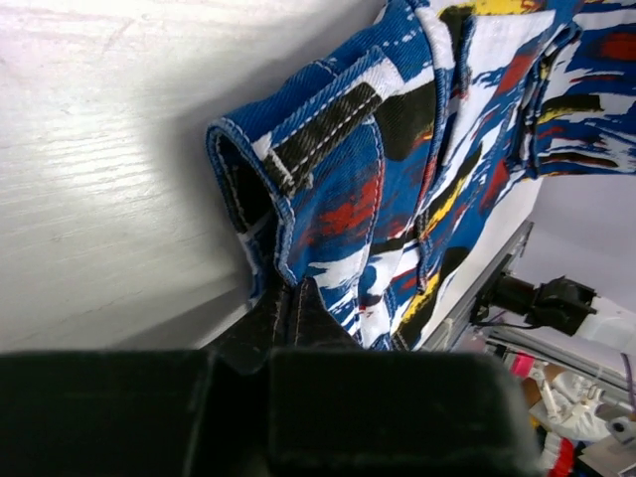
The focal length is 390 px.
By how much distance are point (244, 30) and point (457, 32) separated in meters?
0.091

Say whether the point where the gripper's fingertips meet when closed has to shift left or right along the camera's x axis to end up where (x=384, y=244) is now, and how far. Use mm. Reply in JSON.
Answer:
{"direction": "right", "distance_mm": 35}

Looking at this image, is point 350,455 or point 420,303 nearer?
point 350,455

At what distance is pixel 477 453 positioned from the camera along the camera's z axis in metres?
0.029

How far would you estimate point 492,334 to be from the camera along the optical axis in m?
0.991

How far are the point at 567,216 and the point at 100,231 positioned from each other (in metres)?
0.987

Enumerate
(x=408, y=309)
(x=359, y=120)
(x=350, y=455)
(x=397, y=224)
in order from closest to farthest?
(x=350, y=455) < (x=359, y=120) < (x=397, y=224) < (x=408, y=309)

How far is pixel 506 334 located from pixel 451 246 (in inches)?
32.38

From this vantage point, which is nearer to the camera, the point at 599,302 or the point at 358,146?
the point at 358,146

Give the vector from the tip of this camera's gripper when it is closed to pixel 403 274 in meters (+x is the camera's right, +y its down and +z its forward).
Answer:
(0.058, 0.002, 0.072)

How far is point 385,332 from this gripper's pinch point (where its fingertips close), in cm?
8.3

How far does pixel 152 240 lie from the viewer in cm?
10.8

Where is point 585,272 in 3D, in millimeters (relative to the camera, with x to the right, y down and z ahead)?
(629, 70, 881)

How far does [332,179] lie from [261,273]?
3.8cm

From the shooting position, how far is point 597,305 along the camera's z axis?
2.017ft

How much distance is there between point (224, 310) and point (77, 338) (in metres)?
0.052

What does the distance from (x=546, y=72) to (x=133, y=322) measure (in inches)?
14.75

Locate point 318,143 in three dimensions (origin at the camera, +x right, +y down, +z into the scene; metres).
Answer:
(0.002, -0.025, 0.099)

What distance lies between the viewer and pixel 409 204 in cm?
15.7

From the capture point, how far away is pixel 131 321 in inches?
4.38

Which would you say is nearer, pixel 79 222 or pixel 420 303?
pixel 79 222

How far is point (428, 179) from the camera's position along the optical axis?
16.2cm

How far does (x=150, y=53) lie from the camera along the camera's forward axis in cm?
9.0

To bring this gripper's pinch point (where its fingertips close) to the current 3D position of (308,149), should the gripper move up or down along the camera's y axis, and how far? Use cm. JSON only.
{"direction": "up", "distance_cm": 4.0}

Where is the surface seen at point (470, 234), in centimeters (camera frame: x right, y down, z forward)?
(13.7, -0.7, 33.3)

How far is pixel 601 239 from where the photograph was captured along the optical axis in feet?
2.749

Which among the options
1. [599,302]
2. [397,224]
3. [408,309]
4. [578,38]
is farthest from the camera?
[599,302]
